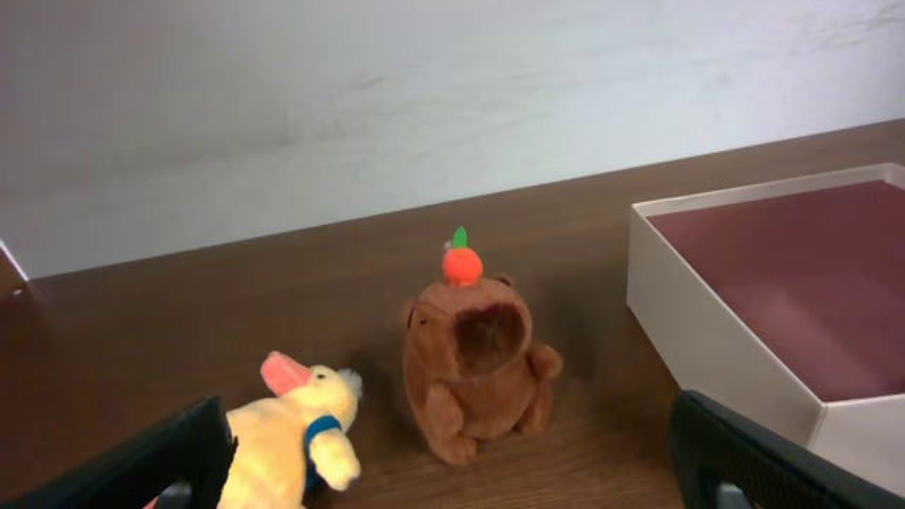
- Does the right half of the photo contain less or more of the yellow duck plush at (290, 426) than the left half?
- Less
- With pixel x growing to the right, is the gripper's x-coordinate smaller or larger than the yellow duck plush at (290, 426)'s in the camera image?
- Larger
